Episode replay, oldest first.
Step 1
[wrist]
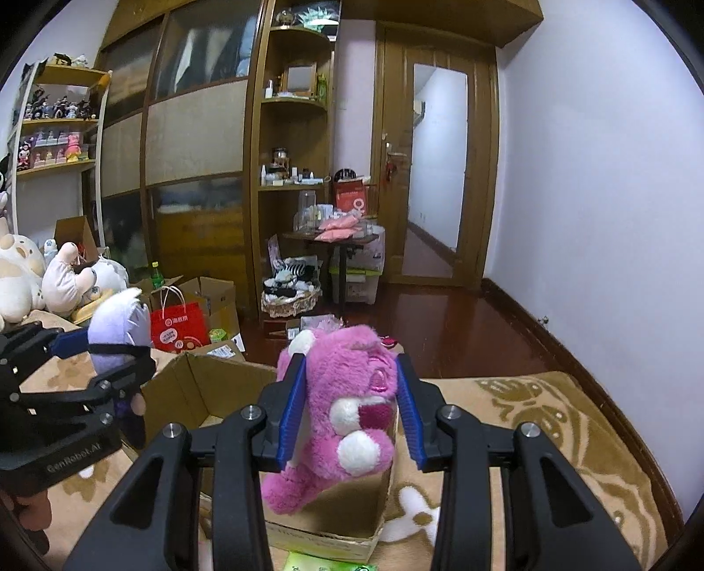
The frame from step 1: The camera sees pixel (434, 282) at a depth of 200.9 cm.
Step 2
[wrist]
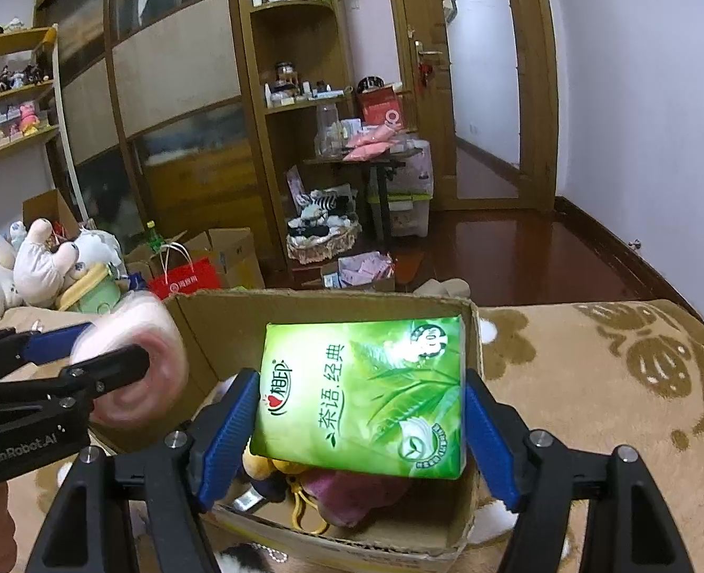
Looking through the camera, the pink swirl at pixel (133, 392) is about 14.8 cm away.
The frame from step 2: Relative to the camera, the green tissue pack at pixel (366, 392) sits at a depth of 9.8 cm.
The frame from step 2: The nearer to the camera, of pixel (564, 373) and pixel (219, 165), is pixel (564, 373).
